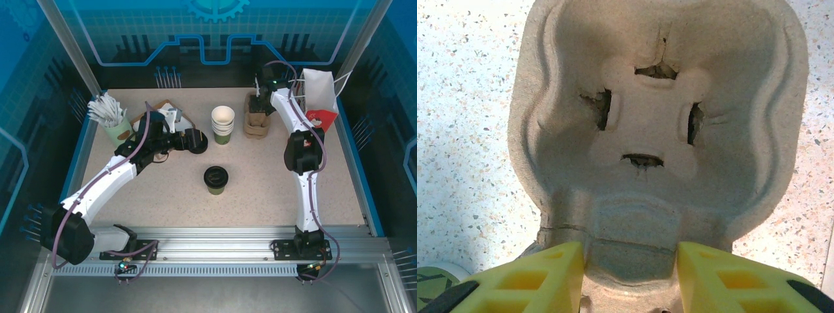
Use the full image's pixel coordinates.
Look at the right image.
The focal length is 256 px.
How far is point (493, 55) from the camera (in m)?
0.197
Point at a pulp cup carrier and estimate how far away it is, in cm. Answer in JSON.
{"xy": [658, 130], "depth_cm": 12.8}
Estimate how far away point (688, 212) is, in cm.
9.2
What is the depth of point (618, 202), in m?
0.090
